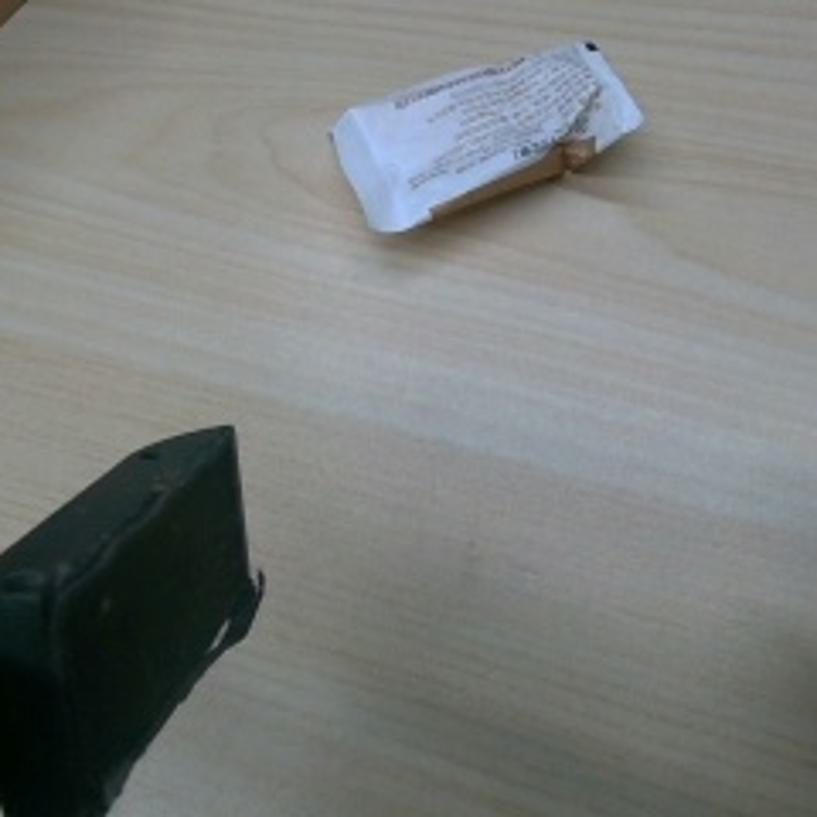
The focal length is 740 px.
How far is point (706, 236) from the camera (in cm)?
15.2
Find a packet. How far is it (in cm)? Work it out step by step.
Pixel: (498, 127)
Edge pixels: (349, 179), (622, 82)
Span in the image = √((622 − 349)² + (179 − 82)²) = 290 px
Physical span ≈ 6.2 cm
Depth = focal length × physical span / span in the image = 740 × 6.2 / 290 = 15.8 cm
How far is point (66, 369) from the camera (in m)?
0.15
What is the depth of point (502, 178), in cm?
15.3
